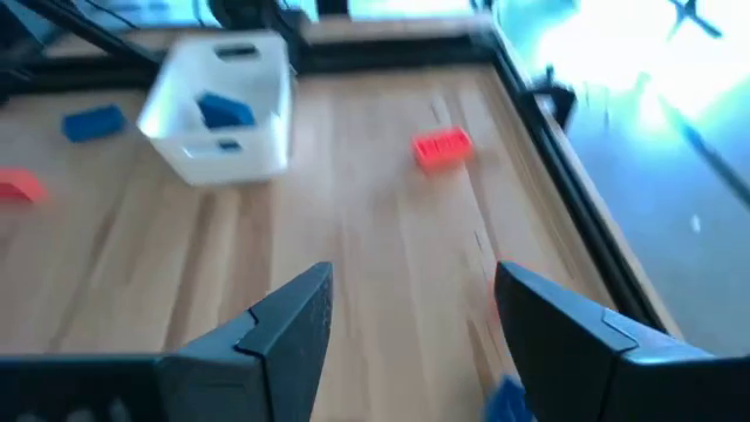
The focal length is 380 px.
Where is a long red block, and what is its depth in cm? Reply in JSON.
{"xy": [441, 147], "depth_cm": 45.5}
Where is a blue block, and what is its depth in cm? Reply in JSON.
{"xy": [95, 123], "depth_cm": 48.6}
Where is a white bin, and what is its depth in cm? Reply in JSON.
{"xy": [249, 77], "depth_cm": 54.2}
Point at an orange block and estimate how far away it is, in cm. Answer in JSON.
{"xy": [21, 188], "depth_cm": 41.4}
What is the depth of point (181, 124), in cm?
46.2
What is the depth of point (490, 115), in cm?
52.4
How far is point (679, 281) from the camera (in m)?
1.284
